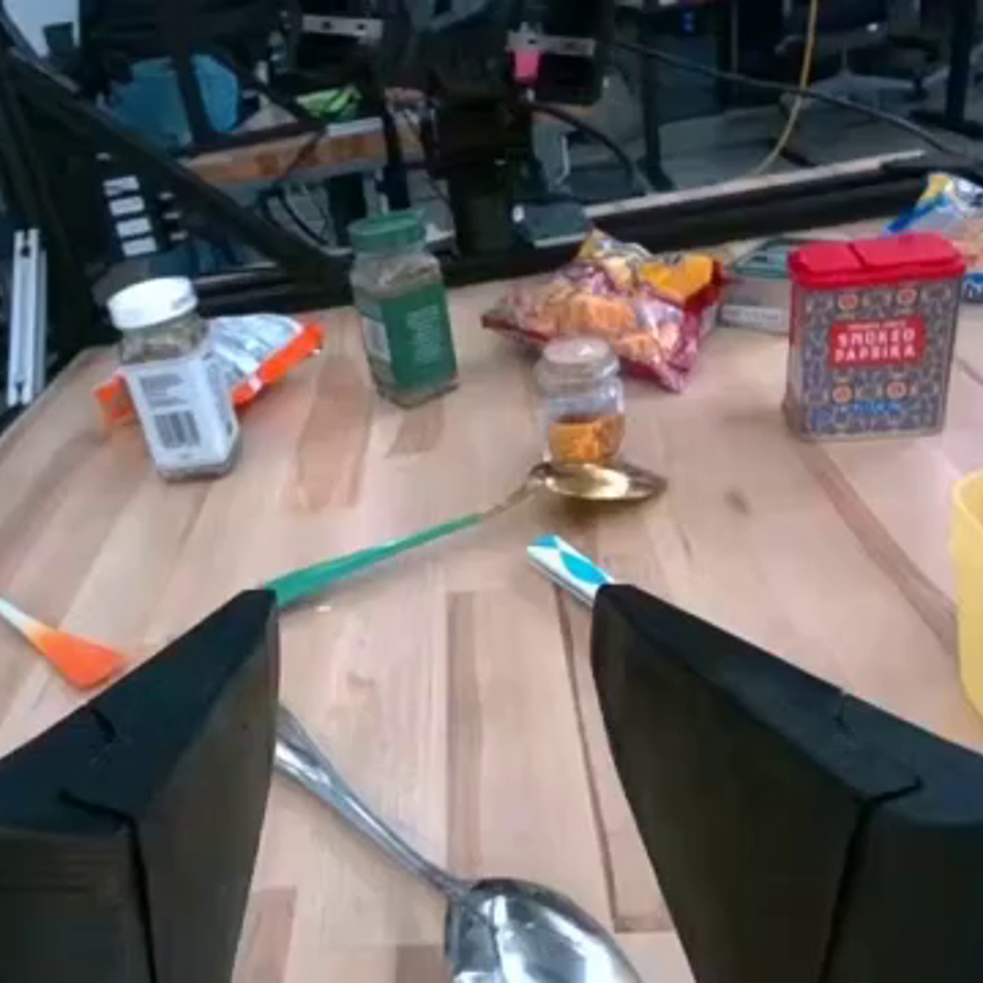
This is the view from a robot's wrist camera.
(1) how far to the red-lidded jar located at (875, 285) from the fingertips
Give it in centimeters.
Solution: I'd put it at 35.0 centimetres.
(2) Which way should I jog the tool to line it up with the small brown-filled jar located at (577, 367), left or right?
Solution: Right, that's it.
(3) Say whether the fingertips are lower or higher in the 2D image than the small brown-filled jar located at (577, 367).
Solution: In the 2D image, the fingertips appear lower than the small brown-filled jar located at (577, 367).
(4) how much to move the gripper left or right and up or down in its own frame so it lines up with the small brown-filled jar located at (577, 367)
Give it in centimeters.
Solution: Shift 8.4 centimetres right and 3.7 centimetres down.
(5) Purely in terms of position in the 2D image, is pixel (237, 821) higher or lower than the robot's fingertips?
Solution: In the 2D image, pixel (237, 821) appears lower than the robot's fingertips.
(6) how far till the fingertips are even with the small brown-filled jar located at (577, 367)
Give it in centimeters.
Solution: Still 30.3 centimetres.
